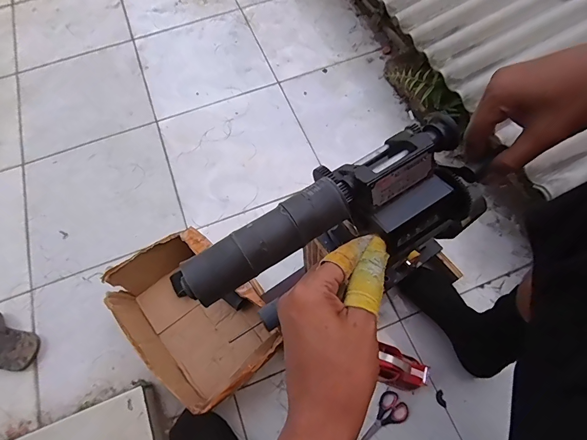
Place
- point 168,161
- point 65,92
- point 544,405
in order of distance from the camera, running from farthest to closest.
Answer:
point 65,92 → point 168,161 → point 544,405

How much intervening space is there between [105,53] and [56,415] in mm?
1068

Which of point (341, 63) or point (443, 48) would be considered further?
point (341, 63)

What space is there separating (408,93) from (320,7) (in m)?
0.51

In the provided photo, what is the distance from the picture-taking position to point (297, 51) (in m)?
1.14

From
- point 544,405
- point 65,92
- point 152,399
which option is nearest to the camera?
point 544,405

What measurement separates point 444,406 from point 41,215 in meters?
1.08

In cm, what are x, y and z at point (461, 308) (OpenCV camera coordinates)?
(36.4, 19.2, 75.1)

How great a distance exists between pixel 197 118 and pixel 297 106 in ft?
0.99

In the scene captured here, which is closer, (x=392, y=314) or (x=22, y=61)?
(x=392, y=314)

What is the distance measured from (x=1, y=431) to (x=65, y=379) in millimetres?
140

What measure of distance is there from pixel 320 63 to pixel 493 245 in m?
0.74

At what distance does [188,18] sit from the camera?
1.20 metres

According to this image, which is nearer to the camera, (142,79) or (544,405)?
(544,405)

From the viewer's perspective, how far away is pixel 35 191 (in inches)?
37.21

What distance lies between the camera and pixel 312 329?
0.812 ft

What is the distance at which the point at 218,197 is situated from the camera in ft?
3.08

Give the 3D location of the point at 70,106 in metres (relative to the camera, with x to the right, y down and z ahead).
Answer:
(-0.688, -0.348, 1.067)

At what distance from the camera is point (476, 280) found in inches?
33.00

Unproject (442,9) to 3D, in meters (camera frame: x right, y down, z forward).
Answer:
(0.401, -0.569, 0.937)

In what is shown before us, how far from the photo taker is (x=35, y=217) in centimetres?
92.2

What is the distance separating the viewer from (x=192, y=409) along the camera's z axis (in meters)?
0.64

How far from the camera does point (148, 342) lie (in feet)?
2.38
